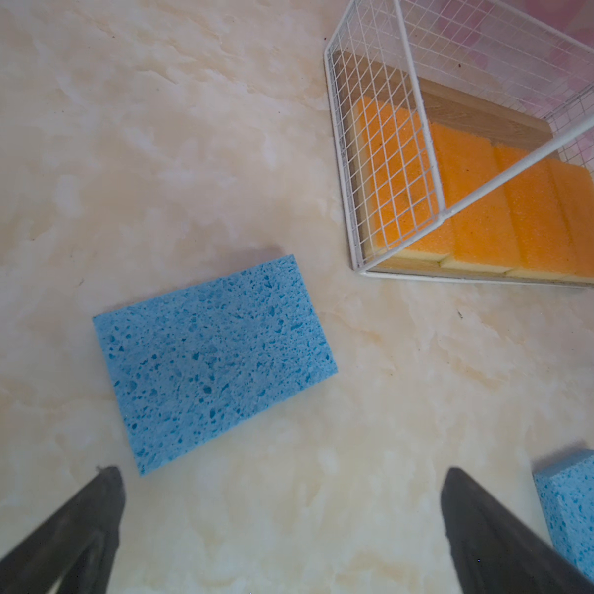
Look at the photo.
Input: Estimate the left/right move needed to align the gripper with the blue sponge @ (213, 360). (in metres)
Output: Probably 0.034 metres left.
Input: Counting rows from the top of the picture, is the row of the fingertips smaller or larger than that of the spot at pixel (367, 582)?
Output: The row number is smaller for the fingertips.
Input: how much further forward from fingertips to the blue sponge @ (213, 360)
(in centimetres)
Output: 8.5 centimetres more.
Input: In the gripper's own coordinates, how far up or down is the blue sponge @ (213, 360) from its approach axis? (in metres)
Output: Shift 0.022 metres down.
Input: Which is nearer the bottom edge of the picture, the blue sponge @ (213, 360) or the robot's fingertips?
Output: The robot's fingertips are nearer the bottom of the picture than the blue sponge @ (213, 360).
